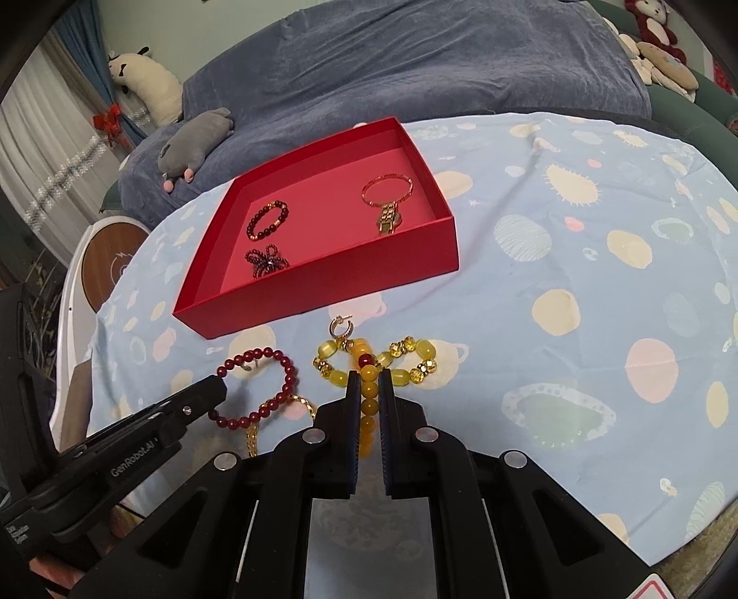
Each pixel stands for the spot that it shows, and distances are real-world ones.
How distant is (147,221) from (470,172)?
4.421 feet

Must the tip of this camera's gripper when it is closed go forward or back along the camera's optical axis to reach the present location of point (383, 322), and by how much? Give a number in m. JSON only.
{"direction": "forward", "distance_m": 0.067}

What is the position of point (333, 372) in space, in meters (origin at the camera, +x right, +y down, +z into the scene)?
(-0.024, 0.041, 0.183)

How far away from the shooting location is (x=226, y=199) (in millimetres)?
322

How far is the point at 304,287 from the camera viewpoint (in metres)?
0.200

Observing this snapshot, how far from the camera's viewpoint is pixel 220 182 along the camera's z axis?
2.894 ft

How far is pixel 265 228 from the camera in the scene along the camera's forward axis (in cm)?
32.3

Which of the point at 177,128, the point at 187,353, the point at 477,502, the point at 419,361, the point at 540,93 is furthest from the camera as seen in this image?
the point at 177,128

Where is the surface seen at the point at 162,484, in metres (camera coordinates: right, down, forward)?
(-0.186, 0.156, 0.168)

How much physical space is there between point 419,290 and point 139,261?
62.0 centimetres

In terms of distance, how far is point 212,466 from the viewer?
0.198 feet

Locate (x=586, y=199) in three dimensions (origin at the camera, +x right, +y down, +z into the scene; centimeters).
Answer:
(20.3, -10.4, 19.8)

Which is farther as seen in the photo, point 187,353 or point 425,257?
point 187,353

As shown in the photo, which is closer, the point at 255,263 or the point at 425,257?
the point at 425,257

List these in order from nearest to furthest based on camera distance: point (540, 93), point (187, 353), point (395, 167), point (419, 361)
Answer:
1. point (419, 361)
2. point (187, 353)
3. point (395, 167)
4. point (540, 93)

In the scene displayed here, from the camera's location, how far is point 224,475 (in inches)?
2.29

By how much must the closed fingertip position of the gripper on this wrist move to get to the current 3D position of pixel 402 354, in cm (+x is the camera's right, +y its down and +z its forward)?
(1.9, -0.9, 4.9)

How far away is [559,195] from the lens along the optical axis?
0.677ft

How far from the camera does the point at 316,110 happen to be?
0.797m

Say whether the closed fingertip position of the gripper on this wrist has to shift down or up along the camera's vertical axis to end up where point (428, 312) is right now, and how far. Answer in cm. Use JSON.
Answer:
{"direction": "up", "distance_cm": 3.5}

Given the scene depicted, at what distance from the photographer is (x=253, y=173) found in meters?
0.346

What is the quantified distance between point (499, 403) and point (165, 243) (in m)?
0.601

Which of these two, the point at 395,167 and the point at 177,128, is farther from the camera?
the point at 177,128

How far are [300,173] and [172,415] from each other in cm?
34.2

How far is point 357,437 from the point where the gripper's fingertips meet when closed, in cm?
4.9

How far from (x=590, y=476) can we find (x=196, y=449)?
27.3 cm

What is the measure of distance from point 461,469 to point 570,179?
0.294 meters
